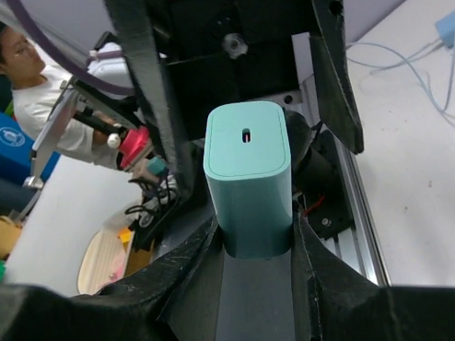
[INFO] the teal adapter at 248,172-the plug at 446,25 closer to camera: teal adapter
[INFO] the teal adapter at 248,172 overall length (meters): 0.059
[INFO] estimated width of the teal adapter at 248,172 (meters): 0.026
[INFO] est. distance the plug at 446,25 to the teal adapter at 248,172 (meters): 0.529
